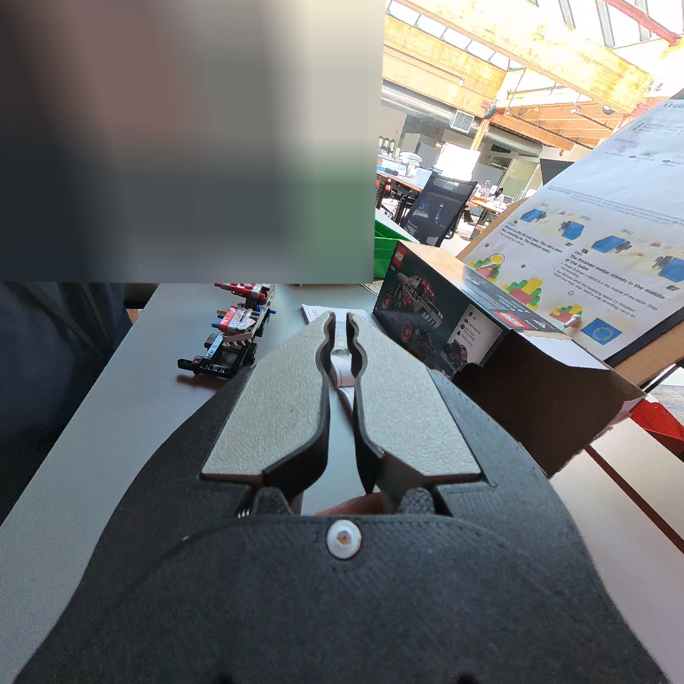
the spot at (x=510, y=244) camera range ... 19.1 inches
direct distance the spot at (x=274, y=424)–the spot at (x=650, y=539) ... 17.5 inches
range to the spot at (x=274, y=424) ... 3.0 inches
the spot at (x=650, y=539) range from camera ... 11.7 inches
